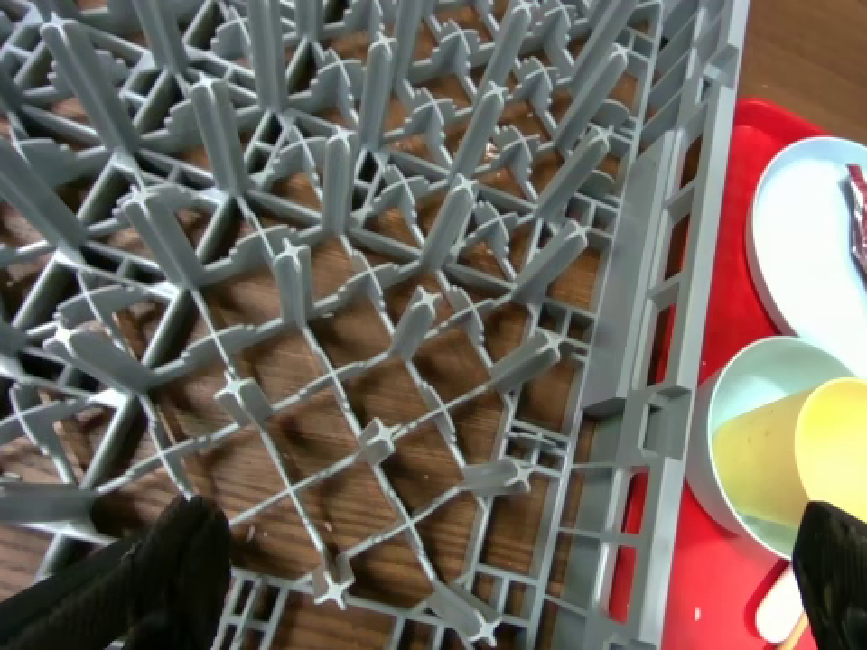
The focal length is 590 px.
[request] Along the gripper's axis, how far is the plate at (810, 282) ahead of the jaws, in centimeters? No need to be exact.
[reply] The plate at (810, 282) is 30 cm ahead.
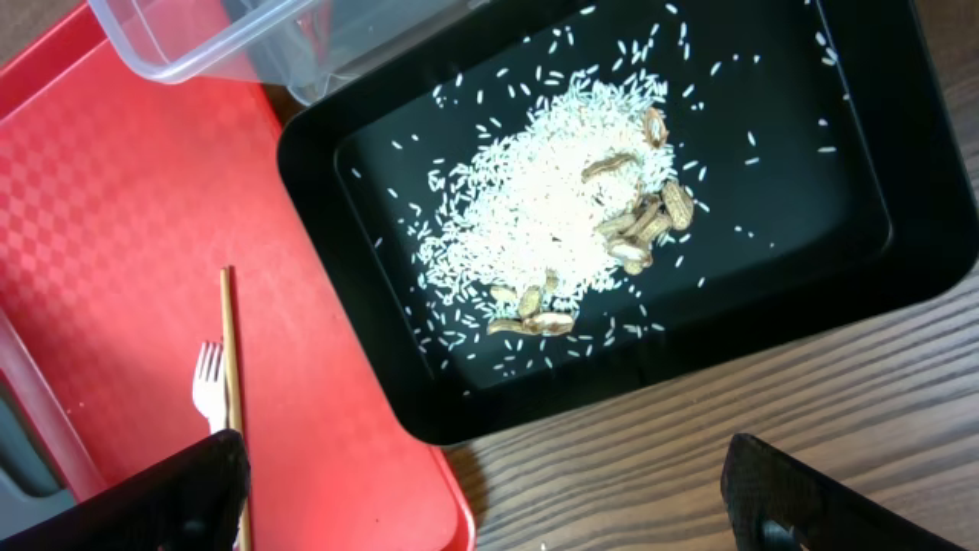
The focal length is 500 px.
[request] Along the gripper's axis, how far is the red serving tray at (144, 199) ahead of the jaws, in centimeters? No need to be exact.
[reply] The red serving tray at (144, 199) is 24 cm ahead.
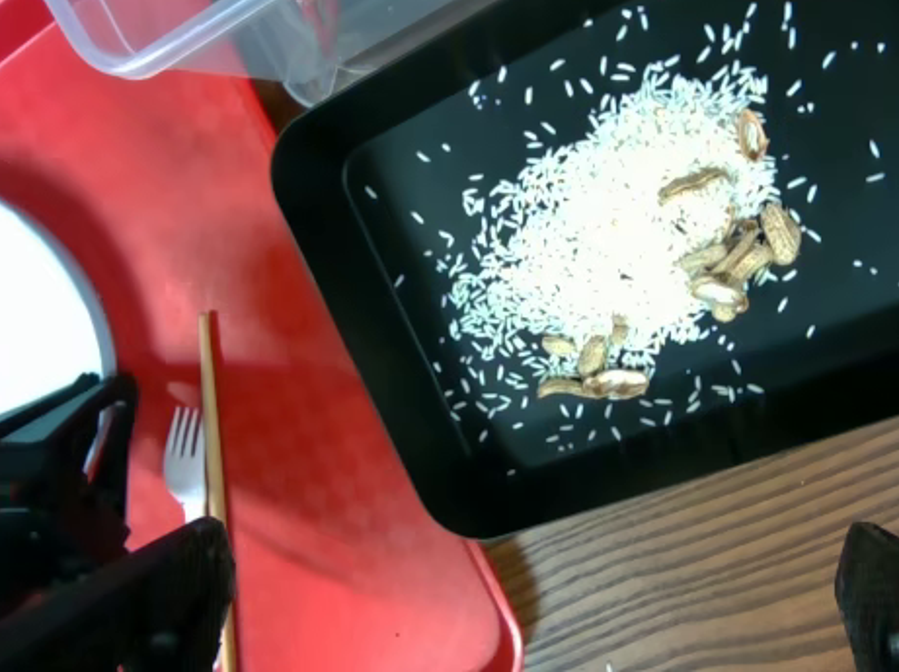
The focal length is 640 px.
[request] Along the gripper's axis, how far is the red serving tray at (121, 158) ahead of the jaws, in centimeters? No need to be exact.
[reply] The red serving tray at (121, 158) is 24 cm ahead.
